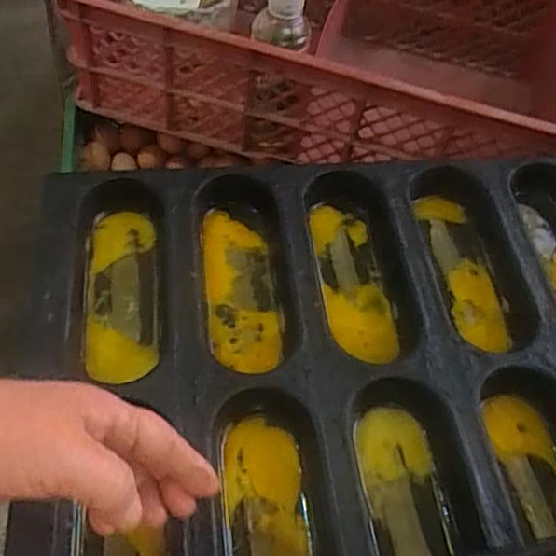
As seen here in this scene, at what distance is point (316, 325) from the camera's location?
18.71 inches

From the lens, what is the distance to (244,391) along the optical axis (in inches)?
17.48

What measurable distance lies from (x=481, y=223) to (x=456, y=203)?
0.031 m

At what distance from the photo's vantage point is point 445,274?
0.560m

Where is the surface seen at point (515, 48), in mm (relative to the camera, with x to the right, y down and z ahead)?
(373, -360, 980)

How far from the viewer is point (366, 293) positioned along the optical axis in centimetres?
53.8

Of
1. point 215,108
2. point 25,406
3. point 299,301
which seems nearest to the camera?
point 25,406

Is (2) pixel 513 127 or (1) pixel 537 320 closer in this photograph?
(1) pixel 537 320

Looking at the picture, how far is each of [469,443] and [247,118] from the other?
530mm

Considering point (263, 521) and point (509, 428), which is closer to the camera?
point (263, 521)

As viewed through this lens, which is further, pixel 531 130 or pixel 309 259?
pixel 531 130

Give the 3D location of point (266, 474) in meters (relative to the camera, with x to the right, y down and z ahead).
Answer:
(-0.008, 0.136, 0.447)

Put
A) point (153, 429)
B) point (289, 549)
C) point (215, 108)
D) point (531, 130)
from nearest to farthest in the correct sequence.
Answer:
point (153, 429), point (289, 549), point (531, 130), point (215, 108)

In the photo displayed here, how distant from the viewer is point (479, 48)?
101.5 centimetres

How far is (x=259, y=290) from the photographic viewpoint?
1.748ft

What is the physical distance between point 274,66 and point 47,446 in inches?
22.76

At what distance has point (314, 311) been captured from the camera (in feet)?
1.582

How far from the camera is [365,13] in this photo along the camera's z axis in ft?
3.255

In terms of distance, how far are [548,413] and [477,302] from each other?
0.335 feet

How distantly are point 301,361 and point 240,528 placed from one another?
0.387 ft

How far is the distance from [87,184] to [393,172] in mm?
269

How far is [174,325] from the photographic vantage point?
0.475m

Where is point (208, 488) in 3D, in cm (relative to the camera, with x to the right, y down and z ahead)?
(-3.7, 11.0, 33.7)
